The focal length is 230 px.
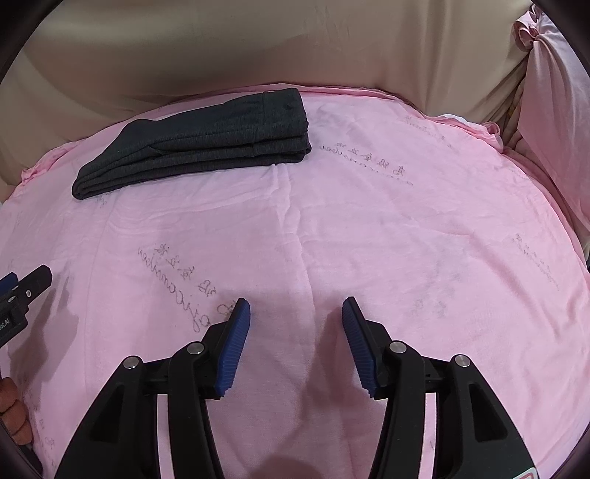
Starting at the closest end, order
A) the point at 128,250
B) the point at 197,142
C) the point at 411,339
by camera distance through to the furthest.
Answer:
the point at 411,339
the point at 128,250
the point at 197,142

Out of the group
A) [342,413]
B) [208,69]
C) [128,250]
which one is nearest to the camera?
[342,413]

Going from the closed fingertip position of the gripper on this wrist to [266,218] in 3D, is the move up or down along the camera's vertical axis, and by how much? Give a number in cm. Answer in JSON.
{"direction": "up", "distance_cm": 6.0}

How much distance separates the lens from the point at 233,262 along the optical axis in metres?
0.139

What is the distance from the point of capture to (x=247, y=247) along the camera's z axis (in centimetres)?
14.7

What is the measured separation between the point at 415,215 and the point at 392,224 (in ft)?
0.093

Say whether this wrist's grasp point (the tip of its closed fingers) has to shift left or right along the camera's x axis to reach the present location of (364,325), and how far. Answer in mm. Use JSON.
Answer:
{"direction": "right", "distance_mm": 27}

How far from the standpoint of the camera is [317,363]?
0.103 meters

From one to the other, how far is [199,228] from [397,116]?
349 mm

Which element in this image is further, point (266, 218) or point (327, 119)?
point (327, 119)

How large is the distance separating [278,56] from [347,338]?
377 mm

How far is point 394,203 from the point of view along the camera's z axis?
0.179m

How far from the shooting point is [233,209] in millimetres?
170

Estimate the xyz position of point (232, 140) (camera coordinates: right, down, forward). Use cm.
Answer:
(-6.0, -10.1, 18.7)

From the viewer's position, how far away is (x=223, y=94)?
315mm

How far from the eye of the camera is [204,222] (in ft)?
0.528

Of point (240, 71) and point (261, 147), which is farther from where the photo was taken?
point (240, 71)

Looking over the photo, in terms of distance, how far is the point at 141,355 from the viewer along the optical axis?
96mm

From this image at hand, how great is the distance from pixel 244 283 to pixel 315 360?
0.059 m

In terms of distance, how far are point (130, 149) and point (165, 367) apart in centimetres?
22.6

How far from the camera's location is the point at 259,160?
0.205m

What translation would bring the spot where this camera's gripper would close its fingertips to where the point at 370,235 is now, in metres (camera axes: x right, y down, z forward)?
(0.050, -0.047, 0.026)

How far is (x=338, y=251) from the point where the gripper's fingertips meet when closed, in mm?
47

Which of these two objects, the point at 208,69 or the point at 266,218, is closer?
the point at 266,218

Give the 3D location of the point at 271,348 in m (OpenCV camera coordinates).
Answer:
(-0.013, 0.049, 0.108)

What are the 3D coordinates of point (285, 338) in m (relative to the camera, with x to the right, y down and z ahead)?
(-0.006, 0.045, 0.111)

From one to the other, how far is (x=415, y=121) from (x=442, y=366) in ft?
1.266
